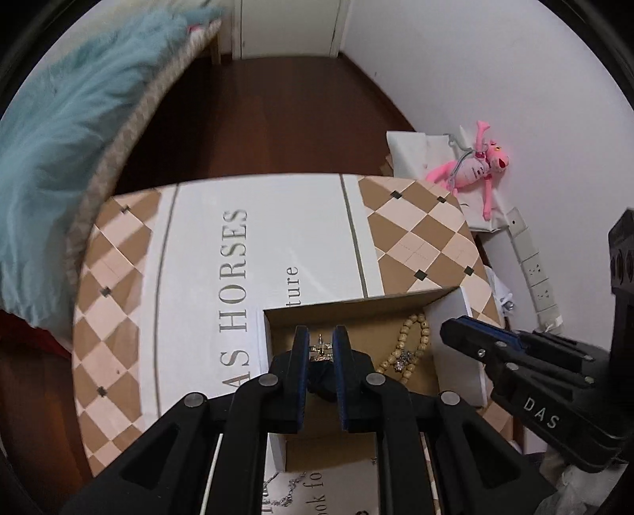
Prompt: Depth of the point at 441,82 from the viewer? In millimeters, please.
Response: 728 mm

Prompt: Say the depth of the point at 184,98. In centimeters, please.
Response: 109.8 cm

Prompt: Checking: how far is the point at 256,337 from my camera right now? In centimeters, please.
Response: 22.5 cm

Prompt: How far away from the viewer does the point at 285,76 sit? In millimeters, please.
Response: 1304 mm

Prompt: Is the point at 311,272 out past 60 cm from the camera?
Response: No

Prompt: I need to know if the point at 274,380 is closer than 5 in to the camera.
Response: Yes

